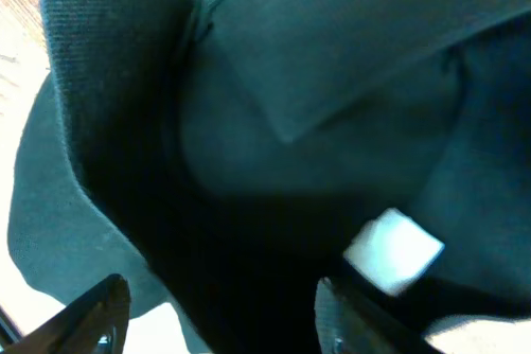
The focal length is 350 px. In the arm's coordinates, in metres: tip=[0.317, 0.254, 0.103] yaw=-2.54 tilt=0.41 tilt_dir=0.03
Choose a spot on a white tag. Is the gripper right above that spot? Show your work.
White tag: pixel (393, 250)
Spot straight below the gripper: (284, 200)
Offset right in the picture ≈ 0.052 m
Offset up in the picture ≈ -0.014 m
Picture right, in the arm's axes = (cos(yaw), sin(yaw)) = (cos(-2.54), sin(-2.54)) = (-0.824, -0.566)
Picture up, in the arm's axes = (-sin(yaw), cos(yaw)) = (0.566, -0.824)
Move = offset right × picture right + offset up × picture up = 0.052 × (-0.824, -0.566) + (-0.014) × (0.566, -0.824) = (-0.051, -0.018) m
Goal = tip + move = (0.317, 0.254) + (-0.051, -0.018) = (0.266, 0.236) m
Distance to move = √((-0.051)² + (-0.018)²) = 0.054 m
Lined up (within 0.02 m)? 0.054 ≥ 0.02, so no
